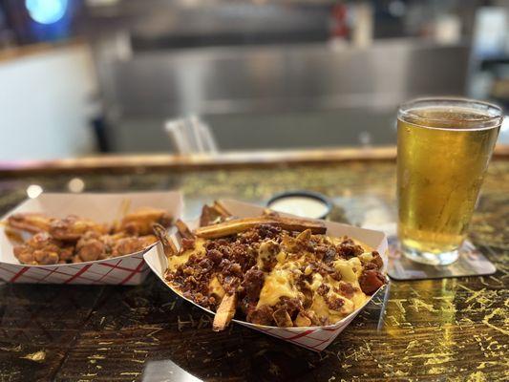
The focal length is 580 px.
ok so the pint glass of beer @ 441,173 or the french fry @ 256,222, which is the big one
the pint glass of beer
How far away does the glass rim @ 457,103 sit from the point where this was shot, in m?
0.509 metres
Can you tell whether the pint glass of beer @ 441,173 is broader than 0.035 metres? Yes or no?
yes
